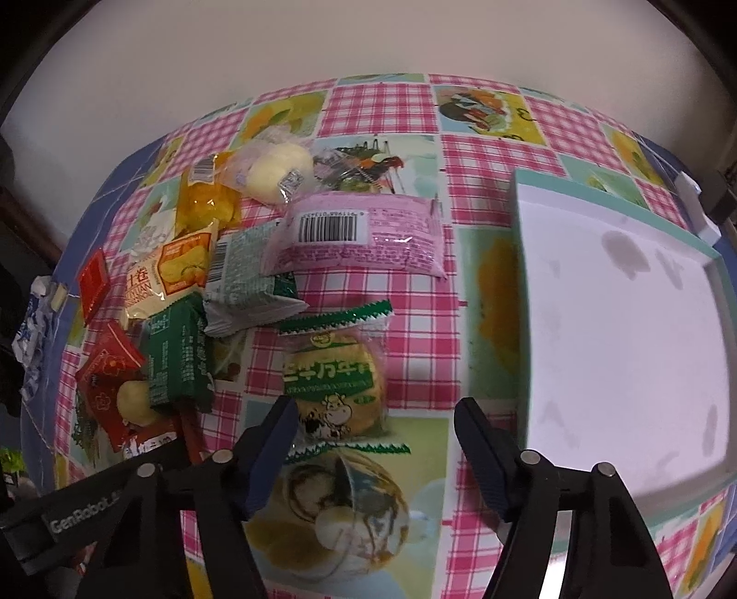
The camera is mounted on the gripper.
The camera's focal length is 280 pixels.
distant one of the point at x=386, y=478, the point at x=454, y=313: point at x=454, y=313
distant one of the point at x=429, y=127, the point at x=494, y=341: point at x=429, y=127
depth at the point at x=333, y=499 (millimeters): 125
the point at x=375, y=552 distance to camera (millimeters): 112
